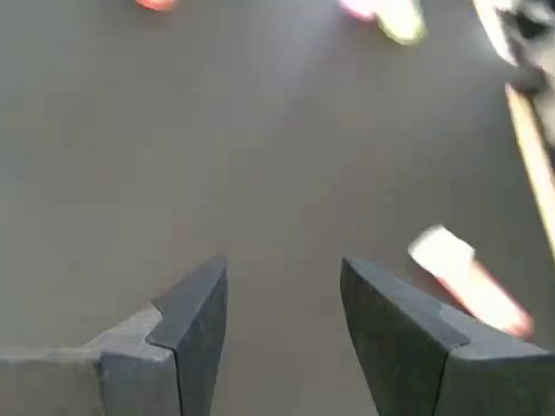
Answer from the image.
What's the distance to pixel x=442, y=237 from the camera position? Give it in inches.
9.9in.
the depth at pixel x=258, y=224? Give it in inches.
8.9in.
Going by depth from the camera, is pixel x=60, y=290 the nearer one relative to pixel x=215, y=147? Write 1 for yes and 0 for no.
1
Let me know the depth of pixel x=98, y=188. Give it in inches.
8.0in.
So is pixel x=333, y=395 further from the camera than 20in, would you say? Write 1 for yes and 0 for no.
0
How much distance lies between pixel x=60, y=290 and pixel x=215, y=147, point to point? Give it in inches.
4.7in.
